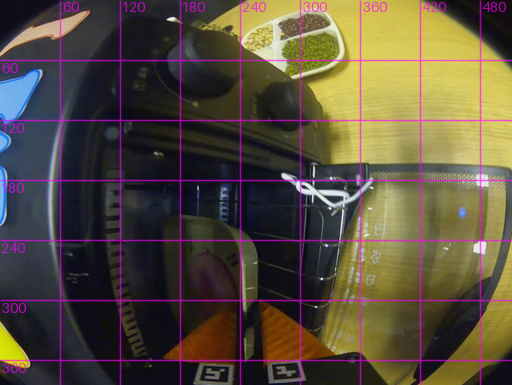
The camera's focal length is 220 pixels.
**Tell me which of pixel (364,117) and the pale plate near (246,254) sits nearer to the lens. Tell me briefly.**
The pale plate near (246,254) is closest.

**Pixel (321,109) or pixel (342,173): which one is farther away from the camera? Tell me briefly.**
That would be pixel (321,109).

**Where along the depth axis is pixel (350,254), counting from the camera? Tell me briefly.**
Roughly 6.4 in.

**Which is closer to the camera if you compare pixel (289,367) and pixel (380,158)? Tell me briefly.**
That's pixel (289,367).

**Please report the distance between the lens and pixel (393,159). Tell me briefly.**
It's roughly 5.7 in from the lens.

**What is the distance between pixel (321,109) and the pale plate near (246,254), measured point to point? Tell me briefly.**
Around 6.1 in, point to point.

